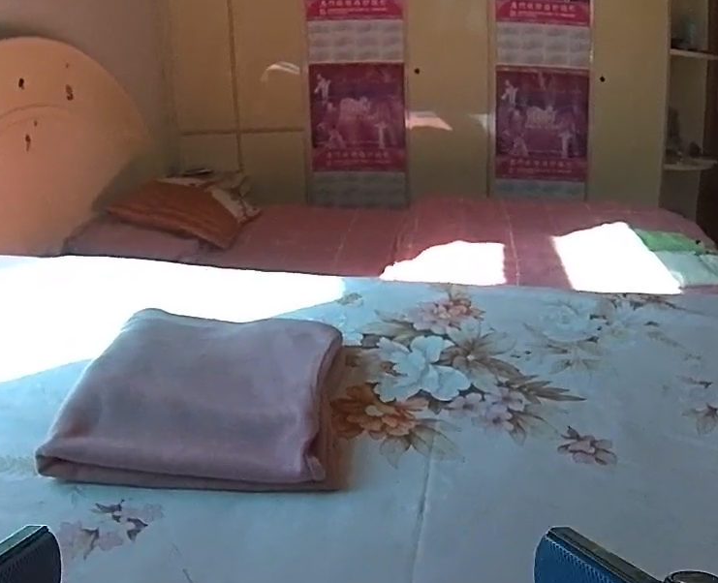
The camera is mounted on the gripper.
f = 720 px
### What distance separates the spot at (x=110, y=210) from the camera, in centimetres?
About 214.2cm.

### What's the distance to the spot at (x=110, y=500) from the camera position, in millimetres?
About 511mm.

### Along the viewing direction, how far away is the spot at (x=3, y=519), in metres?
About 0.488m.

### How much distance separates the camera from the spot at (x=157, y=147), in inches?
About 107.7in.

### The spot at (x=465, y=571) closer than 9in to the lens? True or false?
False.

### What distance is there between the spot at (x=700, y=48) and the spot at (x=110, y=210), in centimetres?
About 262.7cm.

